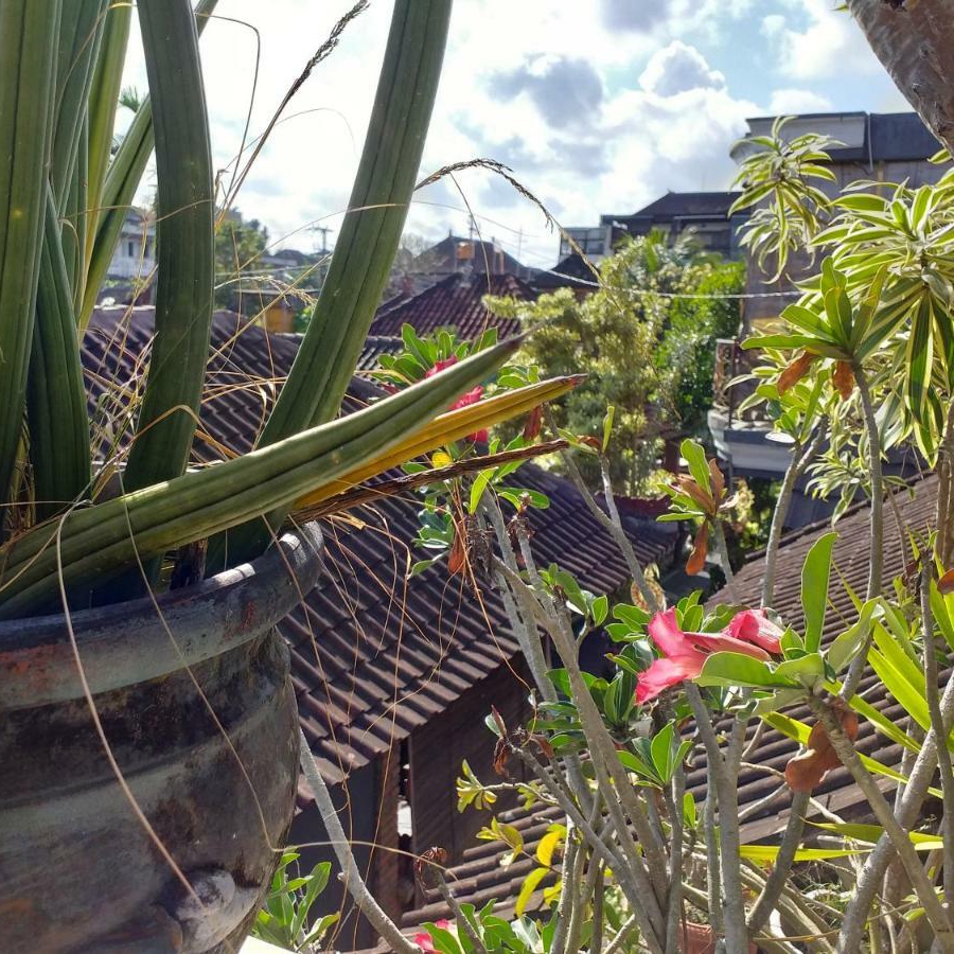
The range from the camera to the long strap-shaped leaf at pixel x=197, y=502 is 34.4 inches.
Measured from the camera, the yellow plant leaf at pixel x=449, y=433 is 36.3 inches away.
